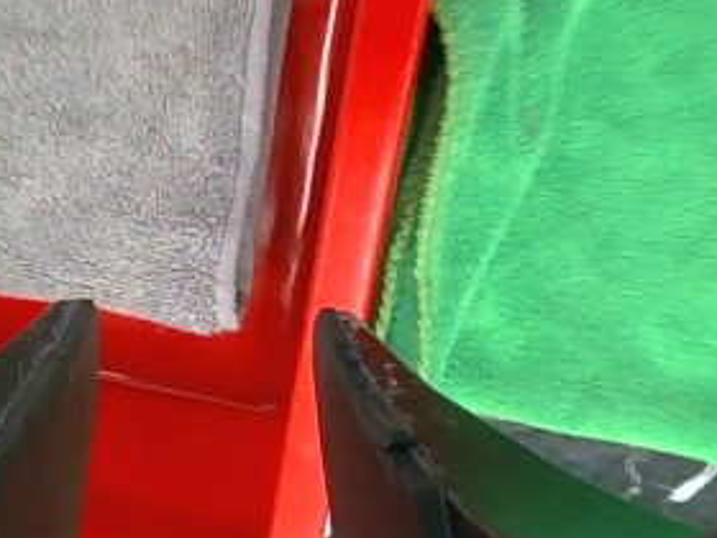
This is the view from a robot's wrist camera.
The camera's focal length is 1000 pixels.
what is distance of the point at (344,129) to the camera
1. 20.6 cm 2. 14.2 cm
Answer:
1
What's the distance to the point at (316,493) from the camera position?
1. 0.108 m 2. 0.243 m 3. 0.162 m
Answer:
2
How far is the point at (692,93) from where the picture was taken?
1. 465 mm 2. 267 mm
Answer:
2
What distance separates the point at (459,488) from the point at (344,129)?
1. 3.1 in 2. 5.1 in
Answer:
2
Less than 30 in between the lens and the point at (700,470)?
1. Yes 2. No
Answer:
1
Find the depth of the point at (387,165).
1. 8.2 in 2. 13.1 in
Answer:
1
